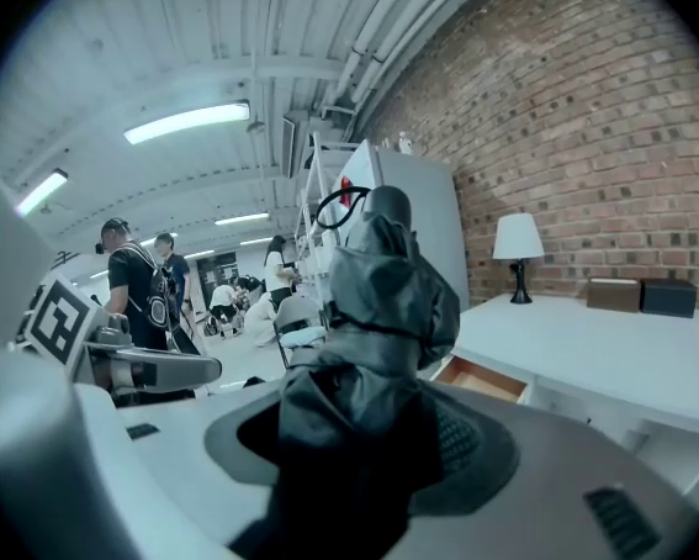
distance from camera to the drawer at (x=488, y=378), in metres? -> 0.493 metres
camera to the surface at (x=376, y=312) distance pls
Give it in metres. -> 0.082 metres
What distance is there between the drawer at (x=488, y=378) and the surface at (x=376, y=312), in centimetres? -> 70.0 centimetres
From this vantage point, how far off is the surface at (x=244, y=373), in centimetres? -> 194.4 centimetres
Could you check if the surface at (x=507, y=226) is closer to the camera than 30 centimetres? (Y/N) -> N
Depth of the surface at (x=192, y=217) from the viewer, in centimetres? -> 345.5 centimetres
